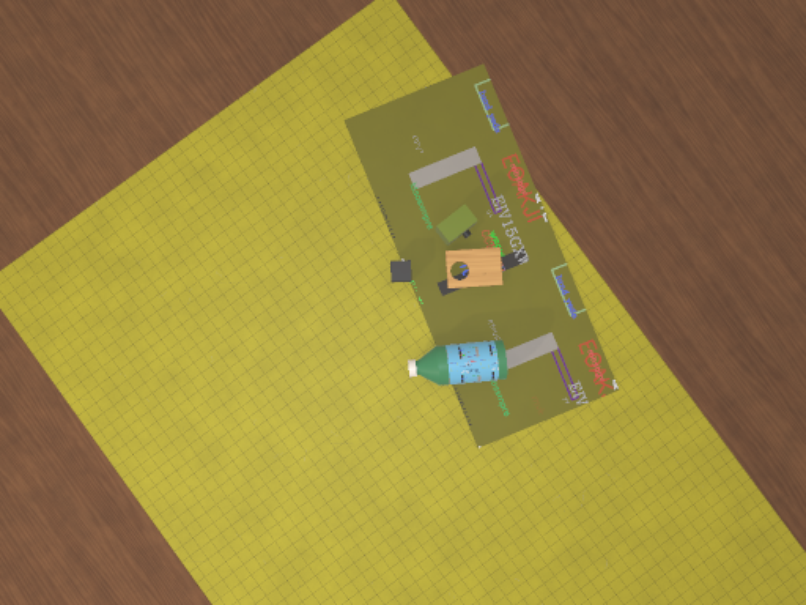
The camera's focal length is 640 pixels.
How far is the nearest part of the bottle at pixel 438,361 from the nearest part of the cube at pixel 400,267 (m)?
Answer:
0.123
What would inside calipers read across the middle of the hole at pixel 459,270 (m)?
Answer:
0.034
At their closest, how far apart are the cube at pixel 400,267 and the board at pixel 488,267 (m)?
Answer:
0.064
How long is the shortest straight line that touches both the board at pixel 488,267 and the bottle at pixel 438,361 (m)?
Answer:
0.100
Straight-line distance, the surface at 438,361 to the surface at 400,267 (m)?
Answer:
0.180
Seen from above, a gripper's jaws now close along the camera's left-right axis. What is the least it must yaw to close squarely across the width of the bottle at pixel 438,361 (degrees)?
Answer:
84
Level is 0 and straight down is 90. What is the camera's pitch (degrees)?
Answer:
88
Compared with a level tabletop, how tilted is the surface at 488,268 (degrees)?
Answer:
1
